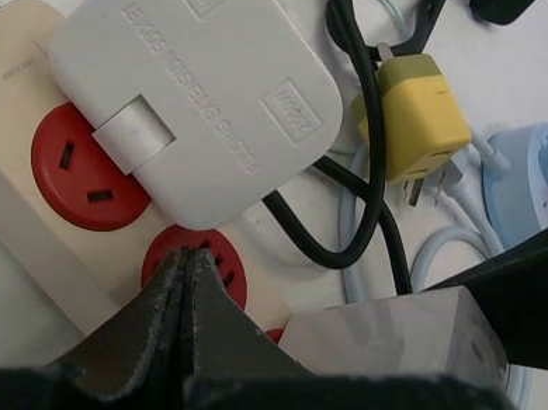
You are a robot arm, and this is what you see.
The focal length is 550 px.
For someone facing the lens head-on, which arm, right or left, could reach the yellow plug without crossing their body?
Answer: left
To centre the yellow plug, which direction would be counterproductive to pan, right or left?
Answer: left
